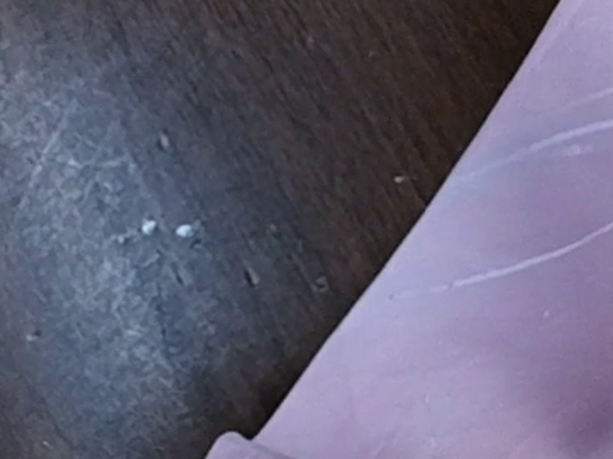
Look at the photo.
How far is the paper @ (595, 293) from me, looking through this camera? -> ~8.4 centimeters
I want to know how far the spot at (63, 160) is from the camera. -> ~8.9 centimeters
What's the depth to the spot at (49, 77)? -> ~8.8 centimeters
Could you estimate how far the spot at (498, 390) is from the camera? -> ~8.6 centimeters
